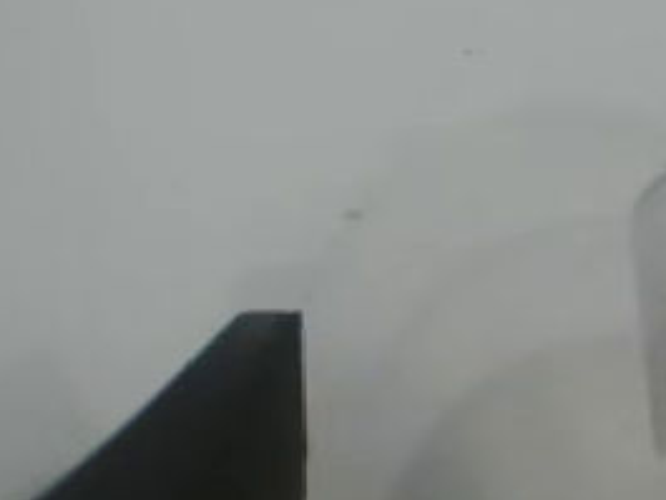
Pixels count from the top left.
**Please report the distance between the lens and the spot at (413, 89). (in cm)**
24.8cm.

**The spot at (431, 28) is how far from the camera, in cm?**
25.6cm.

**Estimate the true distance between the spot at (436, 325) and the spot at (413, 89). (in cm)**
5.4cm.

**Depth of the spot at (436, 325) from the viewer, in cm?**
21.6cm.

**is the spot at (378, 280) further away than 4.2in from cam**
Yes.

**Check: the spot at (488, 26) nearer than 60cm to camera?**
Yes.

